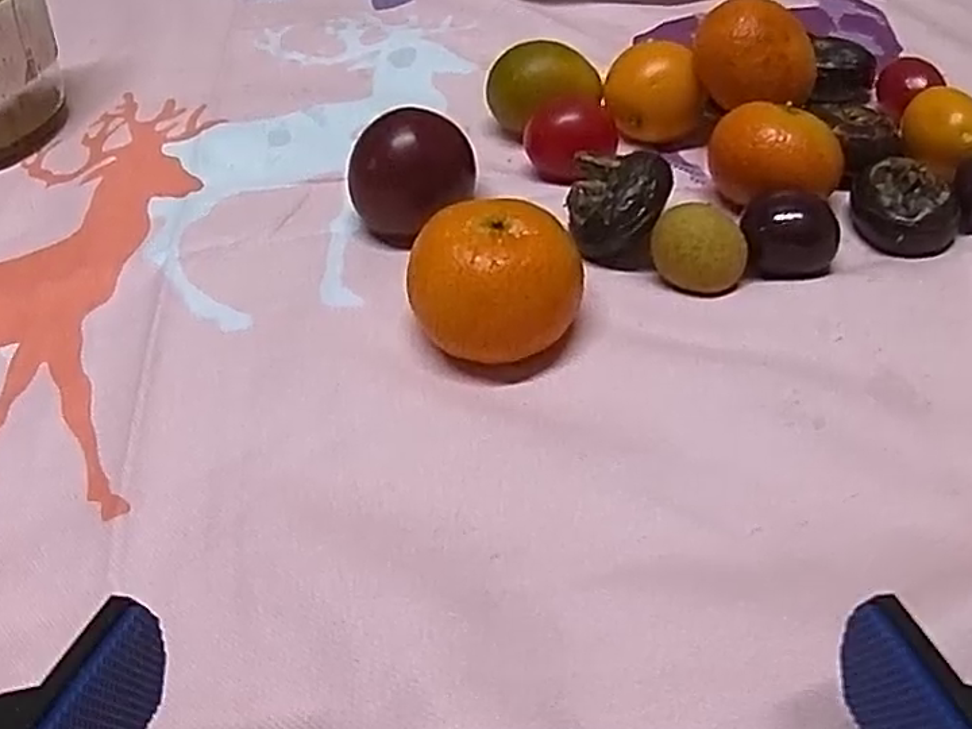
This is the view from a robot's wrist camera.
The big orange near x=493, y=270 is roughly 4.4 cm across.
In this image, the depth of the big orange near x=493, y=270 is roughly 19.9 cm.
